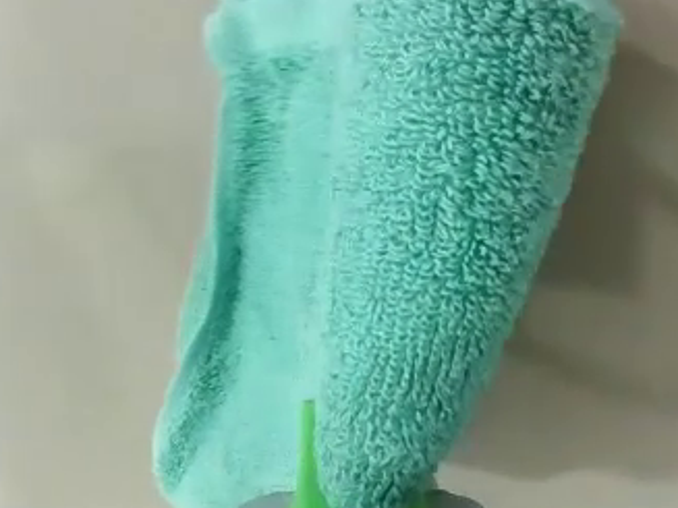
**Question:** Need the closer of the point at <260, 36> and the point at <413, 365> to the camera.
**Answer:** point at <413, 365>

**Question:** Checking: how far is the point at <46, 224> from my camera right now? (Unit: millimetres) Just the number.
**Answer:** 351

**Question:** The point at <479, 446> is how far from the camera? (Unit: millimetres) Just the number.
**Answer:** 234

